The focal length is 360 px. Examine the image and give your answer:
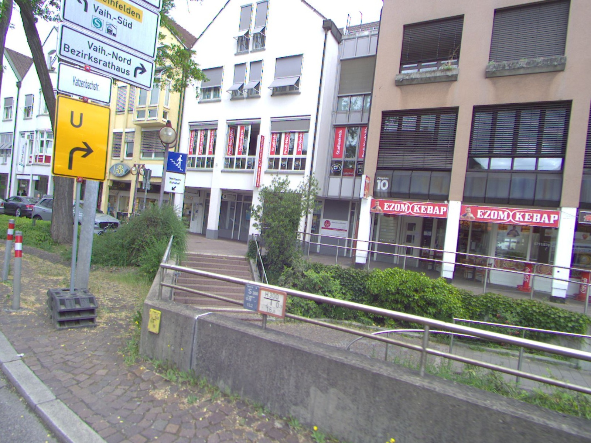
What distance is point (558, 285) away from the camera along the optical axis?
12247 mm

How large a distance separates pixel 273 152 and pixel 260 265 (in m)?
7.52

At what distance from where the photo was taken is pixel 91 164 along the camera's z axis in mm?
4308

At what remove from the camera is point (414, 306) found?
1153 cm

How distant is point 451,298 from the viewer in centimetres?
1128

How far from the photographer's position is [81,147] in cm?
423

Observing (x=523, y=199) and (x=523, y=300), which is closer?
(x=523, y=300)

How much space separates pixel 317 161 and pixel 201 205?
1053 centimetres

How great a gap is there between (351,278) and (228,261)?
5.02m

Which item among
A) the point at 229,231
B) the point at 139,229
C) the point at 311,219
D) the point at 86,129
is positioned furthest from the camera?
the point at 229,231

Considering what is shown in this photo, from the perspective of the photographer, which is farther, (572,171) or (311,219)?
(311,219)

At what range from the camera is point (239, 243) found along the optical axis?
21889 mm

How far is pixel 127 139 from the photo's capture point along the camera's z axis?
26180 millimetres

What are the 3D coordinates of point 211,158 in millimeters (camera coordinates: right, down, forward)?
(-5278, -3751, 22539)

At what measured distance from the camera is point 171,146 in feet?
39.5

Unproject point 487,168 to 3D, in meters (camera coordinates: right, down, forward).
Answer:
(7.37, -1.95, 14.59)

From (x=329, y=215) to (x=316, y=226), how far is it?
4.14 ft

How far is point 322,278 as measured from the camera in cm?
1243

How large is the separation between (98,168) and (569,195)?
1371 cm

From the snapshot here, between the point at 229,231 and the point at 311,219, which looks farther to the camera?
the point at 229,231

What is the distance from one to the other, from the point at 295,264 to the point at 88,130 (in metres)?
9.65

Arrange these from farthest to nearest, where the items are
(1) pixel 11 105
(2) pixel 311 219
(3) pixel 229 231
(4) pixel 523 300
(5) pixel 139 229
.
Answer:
(1) pixel 11 105 > (3) pixel 229 231 > (2) pixel 311 219 > (4) pixel 523 300 > (5) pixel 139 229

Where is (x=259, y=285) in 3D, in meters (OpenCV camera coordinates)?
(-1.38, 2.30, 13.56)
